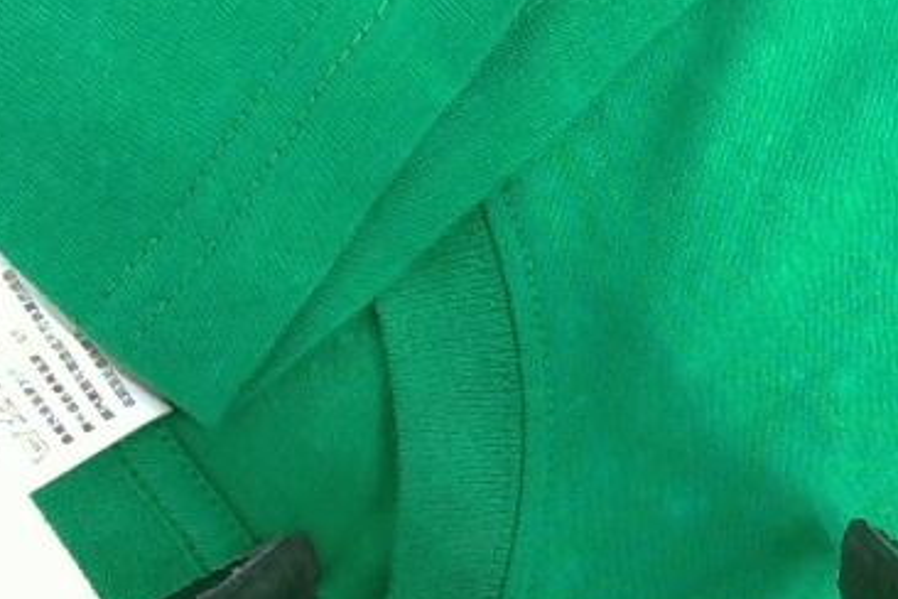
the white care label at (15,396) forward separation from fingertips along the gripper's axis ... 1.2 centimeters
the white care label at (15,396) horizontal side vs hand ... left
